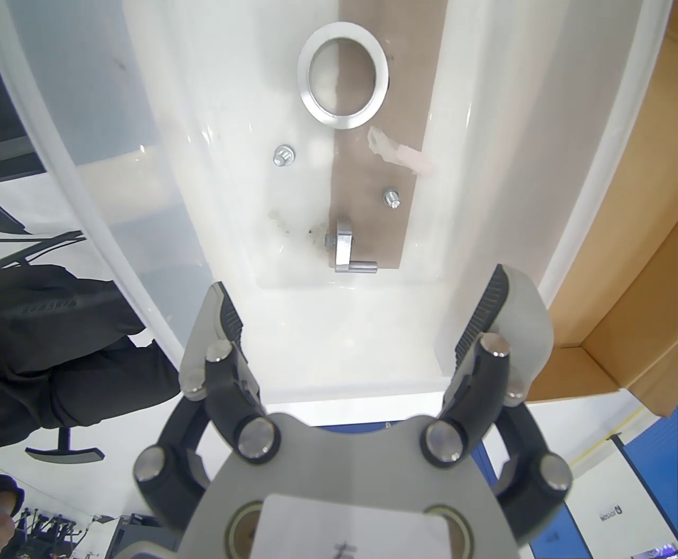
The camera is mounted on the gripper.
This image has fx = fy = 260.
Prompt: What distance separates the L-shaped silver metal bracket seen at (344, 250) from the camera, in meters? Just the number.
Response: 0.191

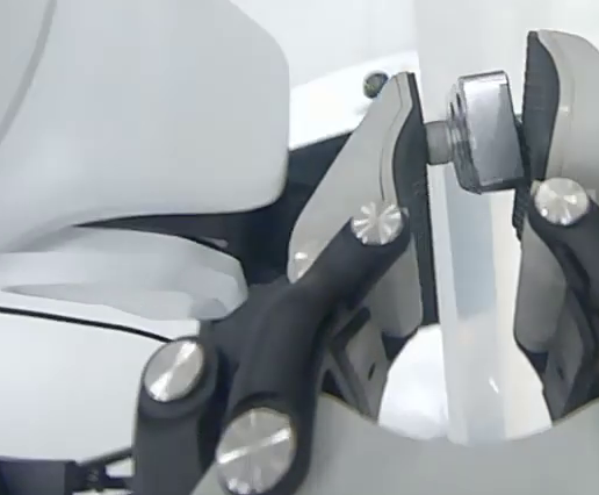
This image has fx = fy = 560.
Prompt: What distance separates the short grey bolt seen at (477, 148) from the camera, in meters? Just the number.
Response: 0.110

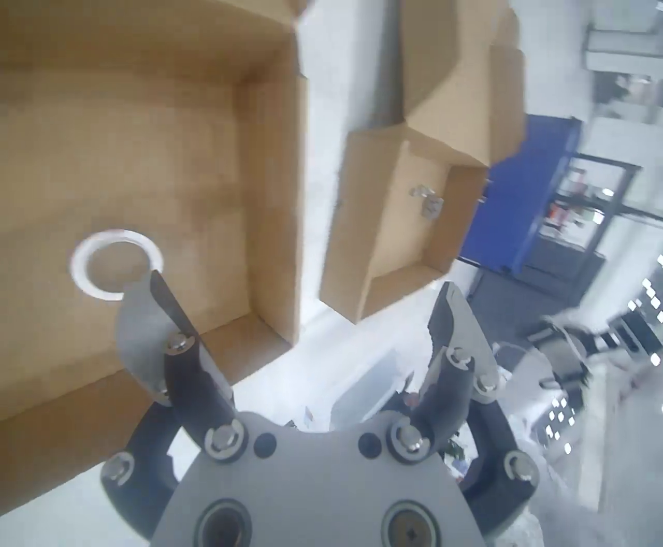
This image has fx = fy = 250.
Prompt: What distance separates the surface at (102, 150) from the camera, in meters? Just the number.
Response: 0.135

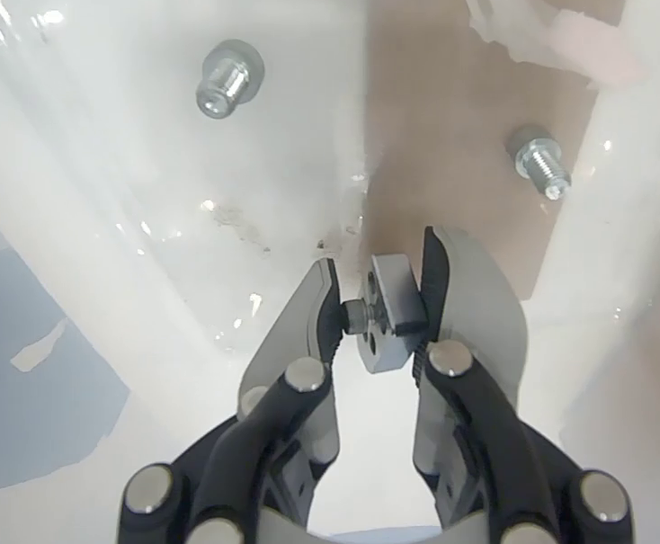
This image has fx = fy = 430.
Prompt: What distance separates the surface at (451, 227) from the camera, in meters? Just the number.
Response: 0.123

